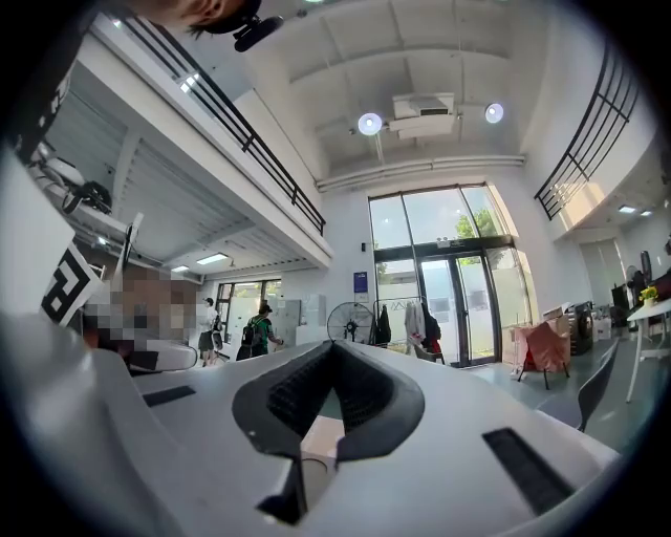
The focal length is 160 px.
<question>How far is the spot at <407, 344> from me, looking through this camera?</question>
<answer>Estimated at 94.3 in.</answer>
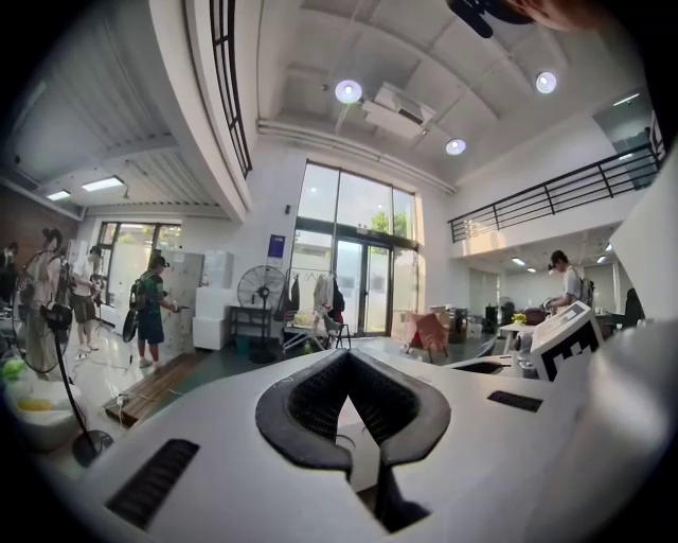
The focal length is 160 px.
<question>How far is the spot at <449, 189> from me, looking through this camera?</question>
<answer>Estimated at 174.6 in.</answer>
